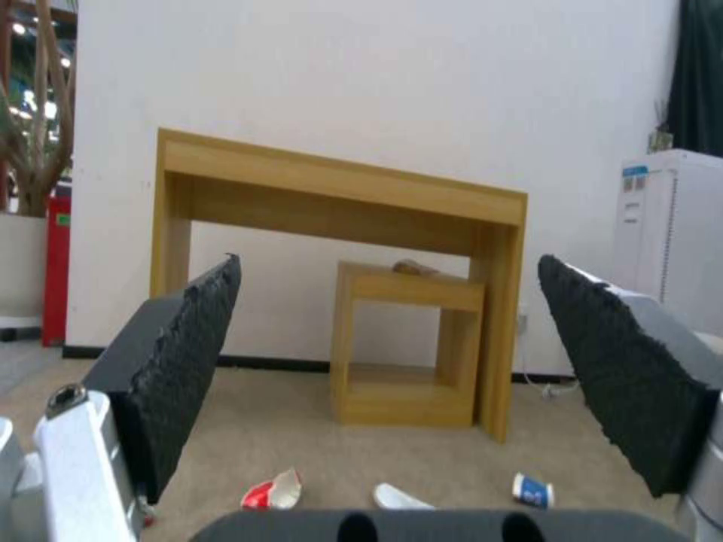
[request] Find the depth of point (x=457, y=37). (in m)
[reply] roughly 1.965m
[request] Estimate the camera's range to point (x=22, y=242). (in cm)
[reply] roughly 174.0cm
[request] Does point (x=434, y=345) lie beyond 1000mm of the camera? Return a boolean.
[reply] true
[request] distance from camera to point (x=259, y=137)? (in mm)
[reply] roughly 1799mm
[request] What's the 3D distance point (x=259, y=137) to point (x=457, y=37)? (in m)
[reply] roughly 1.134m
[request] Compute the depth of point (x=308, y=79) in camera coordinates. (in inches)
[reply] roughly 72.1in
